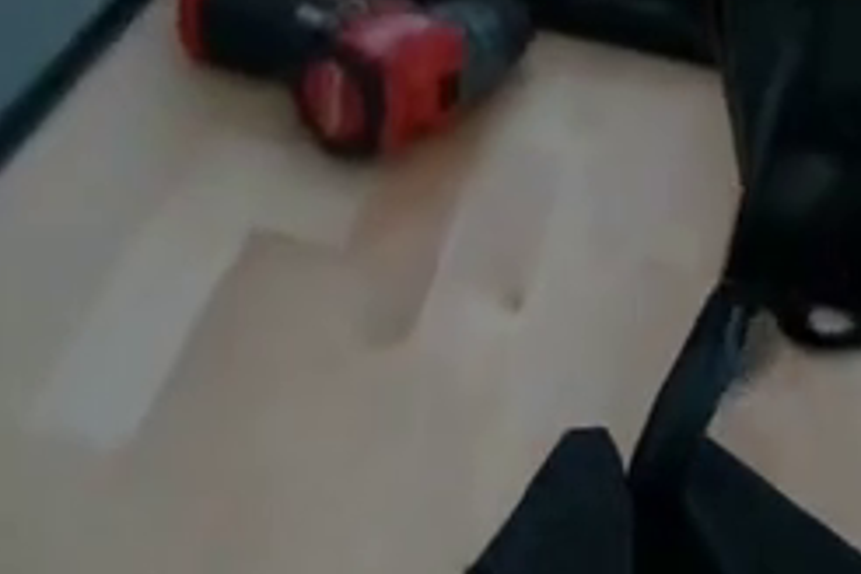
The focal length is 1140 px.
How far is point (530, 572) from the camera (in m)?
0.074
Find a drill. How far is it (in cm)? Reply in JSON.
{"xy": [390, 64], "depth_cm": 53.1}
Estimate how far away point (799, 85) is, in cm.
18.6
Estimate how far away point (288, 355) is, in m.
0.458
